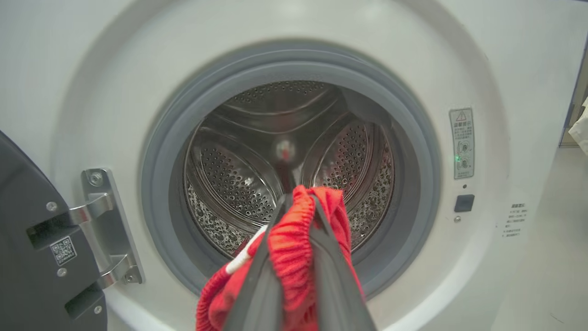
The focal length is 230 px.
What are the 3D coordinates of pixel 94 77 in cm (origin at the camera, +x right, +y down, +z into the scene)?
(-15.9, -7.8, 17.1)

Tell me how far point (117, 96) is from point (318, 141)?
0.403m

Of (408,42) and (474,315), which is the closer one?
(408,42)

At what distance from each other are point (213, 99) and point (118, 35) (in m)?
0.080

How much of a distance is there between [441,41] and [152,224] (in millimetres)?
315

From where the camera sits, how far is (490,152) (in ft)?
0.721

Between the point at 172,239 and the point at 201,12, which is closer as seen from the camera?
the point at 201,12

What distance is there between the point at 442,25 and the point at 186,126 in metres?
0.227

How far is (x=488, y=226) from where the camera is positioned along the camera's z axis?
25.6 cm

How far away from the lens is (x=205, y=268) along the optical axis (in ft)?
0.875

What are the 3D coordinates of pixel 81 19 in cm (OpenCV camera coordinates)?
(-15.8, -11.5, 15.4)

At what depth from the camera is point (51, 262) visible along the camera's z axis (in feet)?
0.498

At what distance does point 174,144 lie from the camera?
199 millimetres

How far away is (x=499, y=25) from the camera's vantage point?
16.6cm

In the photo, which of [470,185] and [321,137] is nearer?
[470,185]

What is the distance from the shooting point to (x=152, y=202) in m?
0.218

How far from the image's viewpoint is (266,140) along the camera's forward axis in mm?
525
